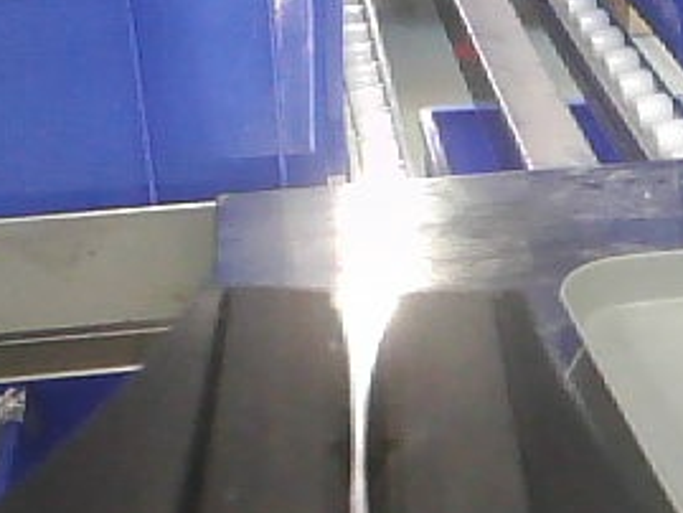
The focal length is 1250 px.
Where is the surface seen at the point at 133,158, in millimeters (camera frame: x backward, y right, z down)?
(-635, -106, -49)

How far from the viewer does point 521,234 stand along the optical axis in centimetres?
56.4

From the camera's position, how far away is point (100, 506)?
8.5 cm

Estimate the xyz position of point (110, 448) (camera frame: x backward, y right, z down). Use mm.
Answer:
(-92, -16, 13)

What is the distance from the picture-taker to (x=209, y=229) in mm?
651

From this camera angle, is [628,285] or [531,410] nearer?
[531,410]

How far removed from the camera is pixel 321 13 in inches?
23.73

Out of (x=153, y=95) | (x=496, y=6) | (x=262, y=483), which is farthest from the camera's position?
(x=496, y=6)

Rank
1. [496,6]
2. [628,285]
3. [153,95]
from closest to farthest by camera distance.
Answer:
[628,285] < [153,95] < [496,6]

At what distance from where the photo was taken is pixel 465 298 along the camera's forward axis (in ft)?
0.380

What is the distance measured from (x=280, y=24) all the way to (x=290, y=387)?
51.0cm

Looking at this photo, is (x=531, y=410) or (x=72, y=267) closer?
(x=531, y=410)

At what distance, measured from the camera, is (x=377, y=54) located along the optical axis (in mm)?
756

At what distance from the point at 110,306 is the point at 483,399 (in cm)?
59.0

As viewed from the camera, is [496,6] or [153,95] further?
[496,6]

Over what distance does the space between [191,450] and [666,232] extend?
493 millimetres

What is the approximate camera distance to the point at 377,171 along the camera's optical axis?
0.680m

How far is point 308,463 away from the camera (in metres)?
0.095

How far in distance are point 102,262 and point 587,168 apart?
253 mm

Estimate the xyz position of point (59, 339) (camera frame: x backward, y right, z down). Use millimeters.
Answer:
(-687, -151, 43)

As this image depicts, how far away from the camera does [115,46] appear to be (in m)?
0.595

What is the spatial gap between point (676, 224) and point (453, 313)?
474mm

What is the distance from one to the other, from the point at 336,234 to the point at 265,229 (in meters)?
0.034
